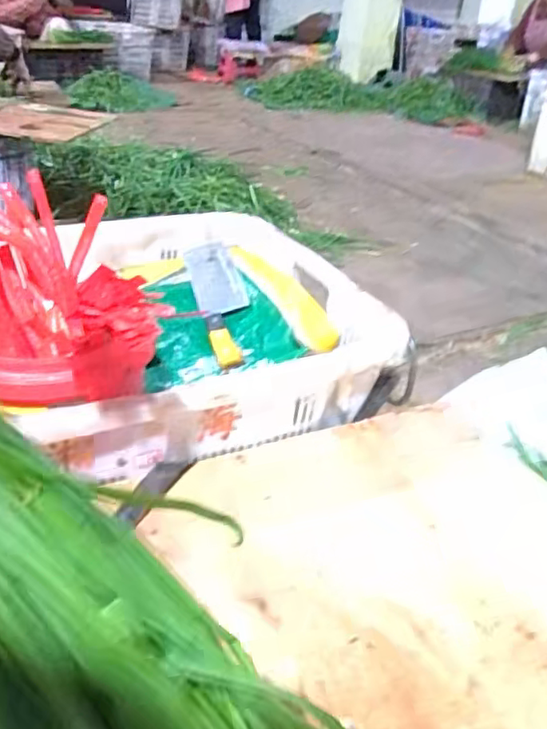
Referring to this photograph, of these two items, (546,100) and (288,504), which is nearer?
(288,504)

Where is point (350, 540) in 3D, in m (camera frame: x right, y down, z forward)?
(0.070, 0.163, 0.625)

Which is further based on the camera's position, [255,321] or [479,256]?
[479,256]

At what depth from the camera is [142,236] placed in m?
0.981

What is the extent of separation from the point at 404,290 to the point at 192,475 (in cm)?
112.3

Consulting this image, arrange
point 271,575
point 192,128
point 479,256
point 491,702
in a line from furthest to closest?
point 192,128, point 479,256, point 271,575, point 491,702

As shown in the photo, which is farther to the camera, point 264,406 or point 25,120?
point 25,120

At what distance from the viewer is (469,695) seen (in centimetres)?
51.1

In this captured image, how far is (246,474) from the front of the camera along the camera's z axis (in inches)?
26.27

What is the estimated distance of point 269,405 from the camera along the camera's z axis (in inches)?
27.33

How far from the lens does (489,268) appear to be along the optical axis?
1702 millimetres

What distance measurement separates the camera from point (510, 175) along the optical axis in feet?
7.697

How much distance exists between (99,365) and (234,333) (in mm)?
254

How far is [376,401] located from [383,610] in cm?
27.4

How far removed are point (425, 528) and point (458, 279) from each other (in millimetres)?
1131

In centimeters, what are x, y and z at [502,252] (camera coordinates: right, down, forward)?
(62.9, -31.5, 180.5)

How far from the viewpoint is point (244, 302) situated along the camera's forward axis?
2.781 feet

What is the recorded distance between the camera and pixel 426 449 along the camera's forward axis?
28.78 inches

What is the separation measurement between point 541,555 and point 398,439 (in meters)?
0.180

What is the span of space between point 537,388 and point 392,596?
75.6 cm

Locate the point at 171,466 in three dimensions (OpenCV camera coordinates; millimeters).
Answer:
(-105, 102, 651)

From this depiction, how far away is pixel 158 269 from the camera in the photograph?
94.1 cm

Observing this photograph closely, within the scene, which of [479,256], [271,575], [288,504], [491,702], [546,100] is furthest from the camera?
[546,100]
